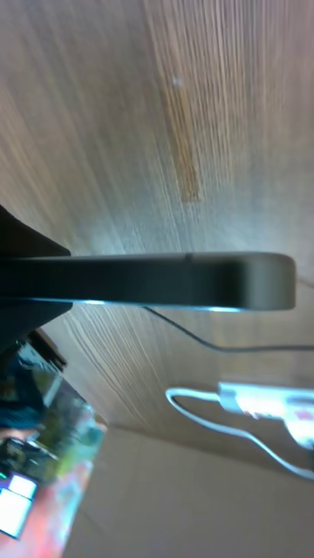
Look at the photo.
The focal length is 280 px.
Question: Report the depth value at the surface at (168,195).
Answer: roughly 24.2 centimetres

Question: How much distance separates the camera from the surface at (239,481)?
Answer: roughly 70.6 centimetres

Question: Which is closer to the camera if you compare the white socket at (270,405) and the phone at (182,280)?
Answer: the phone

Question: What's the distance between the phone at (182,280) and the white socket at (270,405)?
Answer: roughly 43.7 centimetres

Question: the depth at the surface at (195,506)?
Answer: roughly 69.0 centimetres

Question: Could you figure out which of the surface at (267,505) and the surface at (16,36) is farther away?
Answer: the surface at (267,505)

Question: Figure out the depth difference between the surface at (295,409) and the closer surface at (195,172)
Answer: roughly 15.3 centimetres

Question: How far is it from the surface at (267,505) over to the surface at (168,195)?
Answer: roughly 77.9 centimetres

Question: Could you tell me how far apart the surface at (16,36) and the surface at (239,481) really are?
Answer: roughly 90.4 centimetres

